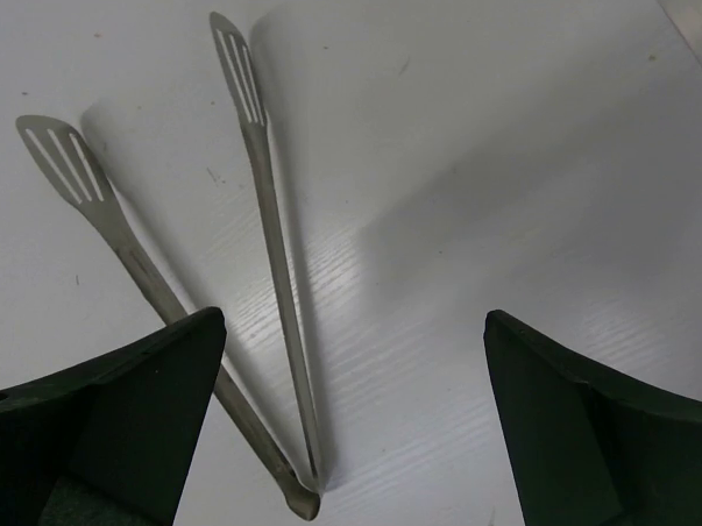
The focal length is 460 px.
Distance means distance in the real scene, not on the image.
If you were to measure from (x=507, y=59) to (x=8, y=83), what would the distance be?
29.2 cm

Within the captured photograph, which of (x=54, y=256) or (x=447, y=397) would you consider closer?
(x=447, y=397)

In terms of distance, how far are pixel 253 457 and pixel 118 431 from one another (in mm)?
216

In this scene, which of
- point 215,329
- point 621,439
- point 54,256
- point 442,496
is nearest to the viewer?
point 621,439

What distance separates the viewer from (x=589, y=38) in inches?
8.34

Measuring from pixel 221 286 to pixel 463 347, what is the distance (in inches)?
5.66

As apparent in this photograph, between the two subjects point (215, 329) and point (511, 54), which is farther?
point (511, 54)

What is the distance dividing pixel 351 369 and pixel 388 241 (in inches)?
3.04

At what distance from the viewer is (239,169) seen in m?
0.260

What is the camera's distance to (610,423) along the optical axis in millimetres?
71

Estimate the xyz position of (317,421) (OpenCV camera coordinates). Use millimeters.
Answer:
(-20, 94, 273)

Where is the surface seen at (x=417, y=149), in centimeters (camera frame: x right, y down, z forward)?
(3.5, -5.9, 23.7)

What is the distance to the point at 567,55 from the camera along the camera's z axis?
8.47 inches

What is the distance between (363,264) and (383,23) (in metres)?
0.126

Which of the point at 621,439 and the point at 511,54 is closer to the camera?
the point at 621,439

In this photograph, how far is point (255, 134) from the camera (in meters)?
0.254

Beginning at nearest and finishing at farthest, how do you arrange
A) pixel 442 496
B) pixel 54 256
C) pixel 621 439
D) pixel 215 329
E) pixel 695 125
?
1. pixel 621 439
2. pixel 215 329
3. pixel 695 125
4. pixel 442 496
5. pixel 54 256

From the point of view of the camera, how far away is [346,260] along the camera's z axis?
0.254m

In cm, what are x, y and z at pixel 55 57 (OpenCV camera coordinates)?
(-17.5, -12.2, 27.4)

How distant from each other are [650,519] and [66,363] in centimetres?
33.4

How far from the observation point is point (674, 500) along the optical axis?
0.059 meters

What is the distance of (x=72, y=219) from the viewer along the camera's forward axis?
0.944 ft

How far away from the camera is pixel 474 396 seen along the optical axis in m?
0.250
